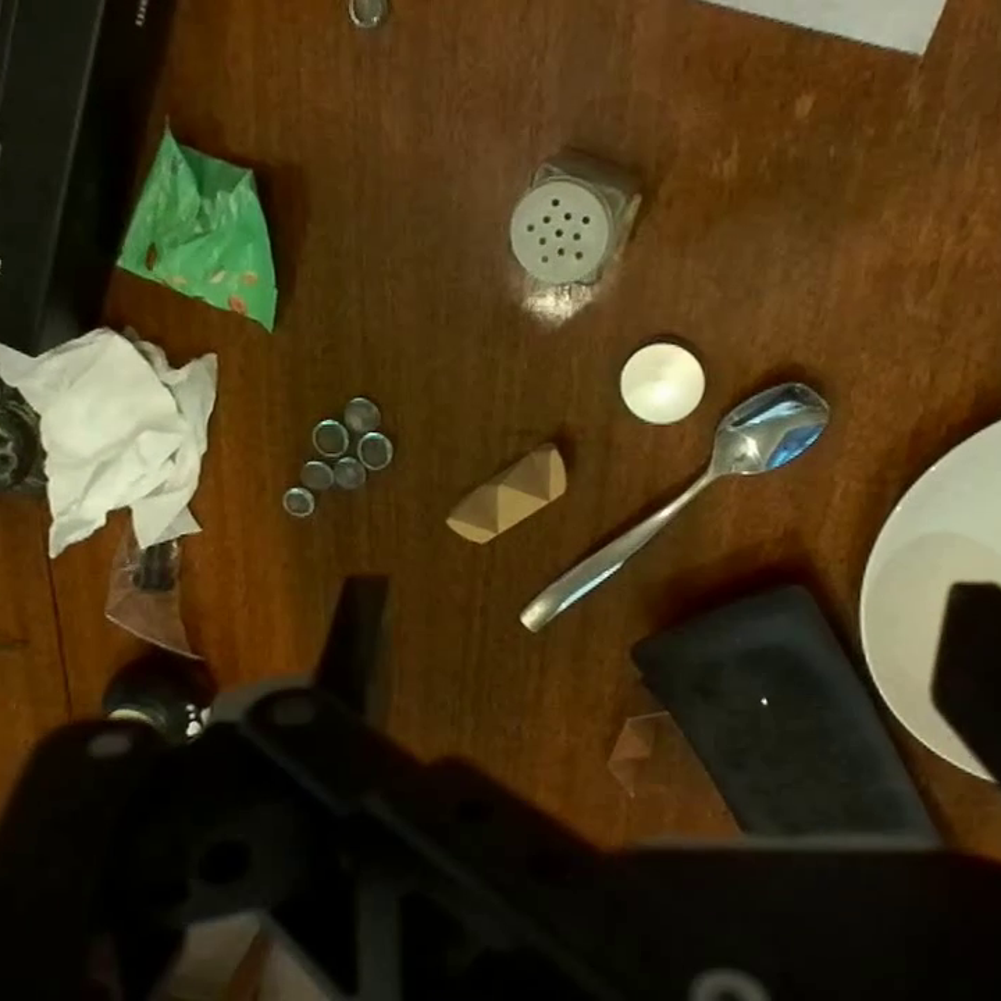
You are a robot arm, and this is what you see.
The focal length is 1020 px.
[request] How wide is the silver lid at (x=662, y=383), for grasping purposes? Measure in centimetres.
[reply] Approx. 4.2 cm.
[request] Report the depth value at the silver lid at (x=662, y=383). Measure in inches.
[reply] Approx. 20.1 in.
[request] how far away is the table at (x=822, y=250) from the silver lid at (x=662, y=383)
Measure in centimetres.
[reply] Approx. 9.6 cm.
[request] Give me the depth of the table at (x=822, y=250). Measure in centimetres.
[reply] Approx. 48.2 cm.
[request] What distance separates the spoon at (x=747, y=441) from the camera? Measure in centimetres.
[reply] Approx. 50.3 cm.
